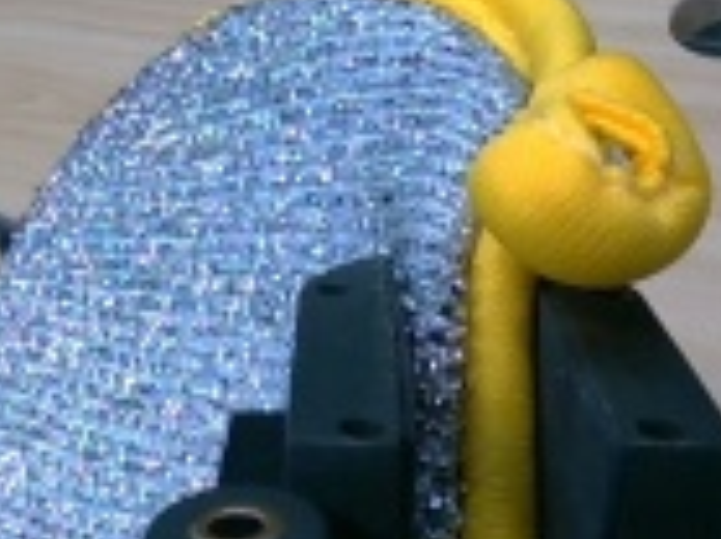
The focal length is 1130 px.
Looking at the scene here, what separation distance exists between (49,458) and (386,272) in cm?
4.4

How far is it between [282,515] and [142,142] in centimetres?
6.9

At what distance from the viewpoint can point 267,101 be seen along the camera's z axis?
0.121 meters

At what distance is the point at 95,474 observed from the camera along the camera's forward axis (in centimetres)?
11.3

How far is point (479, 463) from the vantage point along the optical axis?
0.305 feet

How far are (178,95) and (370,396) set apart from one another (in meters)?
0.062

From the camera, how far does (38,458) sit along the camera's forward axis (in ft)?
0.389

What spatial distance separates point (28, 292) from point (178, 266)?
2.4 centimetres

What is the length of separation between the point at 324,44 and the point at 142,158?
0.084ft

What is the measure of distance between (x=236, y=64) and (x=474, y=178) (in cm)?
4.2

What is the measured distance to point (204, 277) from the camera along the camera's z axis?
11.5 cm

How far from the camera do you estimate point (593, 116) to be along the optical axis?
0.305ft

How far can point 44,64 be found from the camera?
500mm

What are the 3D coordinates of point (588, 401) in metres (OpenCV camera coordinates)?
(0.017, 0.010, 0.082)

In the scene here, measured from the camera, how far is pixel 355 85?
11.5 centimetres

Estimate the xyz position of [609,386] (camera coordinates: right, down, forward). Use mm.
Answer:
(18, 9, 83)

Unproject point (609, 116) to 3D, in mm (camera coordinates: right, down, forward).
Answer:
(20, -12, 93)

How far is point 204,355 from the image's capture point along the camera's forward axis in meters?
0.111
